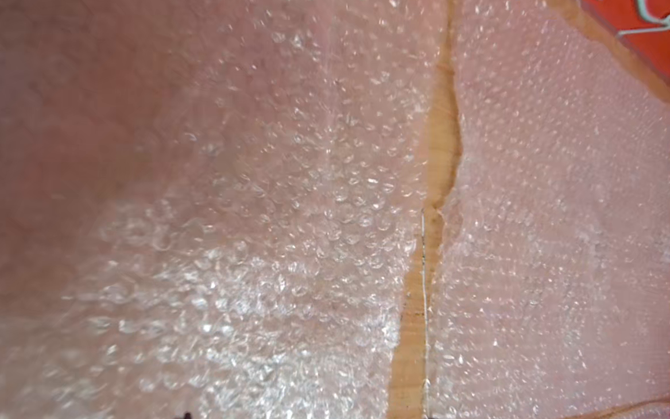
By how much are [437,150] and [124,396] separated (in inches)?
8.07

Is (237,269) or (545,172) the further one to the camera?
(545,172)

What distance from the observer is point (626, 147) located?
0.418 meters

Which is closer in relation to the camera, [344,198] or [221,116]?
[221,116]

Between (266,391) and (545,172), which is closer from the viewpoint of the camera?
(266,391)

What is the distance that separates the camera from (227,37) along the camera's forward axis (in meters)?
0.169

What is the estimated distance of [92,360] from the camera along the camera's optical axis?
13.1cm

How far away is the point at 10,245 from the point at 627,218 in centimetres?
49.4

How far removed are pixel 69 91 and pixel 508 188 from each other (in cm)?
27.3

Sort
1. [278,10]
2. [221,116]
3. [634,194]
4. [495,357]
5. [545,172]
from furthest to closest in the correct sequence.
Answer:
[634,194]
[545,172]
[495,357]
[278,10]
[221,116]

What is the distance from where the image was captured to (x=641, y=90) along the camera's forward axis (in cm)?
44.9

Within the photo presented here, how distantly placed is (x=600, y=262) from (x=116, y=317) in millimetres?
397

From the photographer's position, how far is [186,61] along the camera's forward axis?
15.8 cm

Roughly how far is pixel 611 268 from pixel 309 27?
1.173 ft

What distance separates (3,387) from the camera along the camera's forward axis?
0.115 metres

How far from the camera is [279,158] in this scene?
181 millimetres

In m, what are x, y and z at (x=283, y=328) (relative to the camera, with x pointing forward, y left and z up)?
(0.177, 0.024, -0.052)

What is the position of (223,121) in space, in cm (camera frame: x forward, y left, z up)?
(16.6, 4.9, 3.6)

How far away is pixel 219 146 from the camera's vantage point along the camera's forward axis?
164 mm

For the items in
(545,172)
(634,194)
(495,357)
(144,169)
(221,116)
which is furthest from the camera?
(634,194)

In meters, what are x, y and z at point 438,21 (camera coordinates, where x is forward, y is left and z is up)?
(0.255, -0.064, 0.111)

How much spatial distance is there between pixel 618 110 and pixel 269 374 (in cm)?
42.2

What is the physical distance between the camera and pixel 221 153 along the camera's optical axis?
164mm
